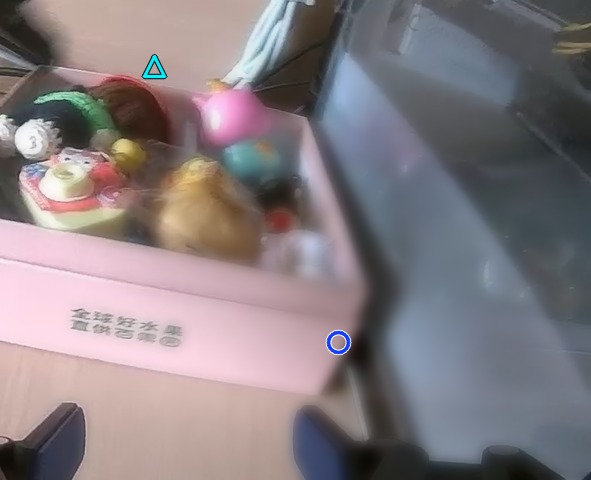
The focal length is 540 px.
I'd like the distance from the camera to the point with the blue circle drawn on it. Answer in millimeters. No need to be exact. 252 millimetres.
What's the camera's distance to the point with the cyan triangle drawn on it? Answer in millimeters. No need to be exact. The depth is 451 millimetres.
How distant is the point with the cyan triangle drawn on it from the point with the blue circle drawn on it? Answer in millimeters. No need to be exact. Best guess: 312 millimetres.
